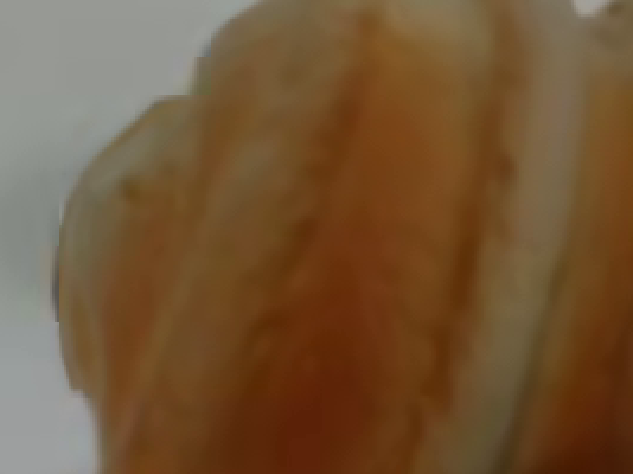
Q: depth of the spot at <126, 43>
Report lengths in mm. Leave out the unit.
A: 306
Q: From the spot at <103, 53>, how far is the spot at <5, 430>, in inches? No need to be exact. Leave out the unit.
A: 3
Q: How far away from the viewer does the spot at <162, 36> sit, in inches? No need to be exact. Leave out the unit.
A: 12
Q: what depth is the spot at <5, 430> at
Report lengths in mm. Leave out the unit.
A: 305
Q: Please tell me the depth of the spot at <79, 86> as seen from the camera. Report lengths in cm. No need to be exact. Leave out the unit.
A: 31
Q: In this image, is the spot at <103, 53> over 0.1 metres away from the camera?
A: Yep.
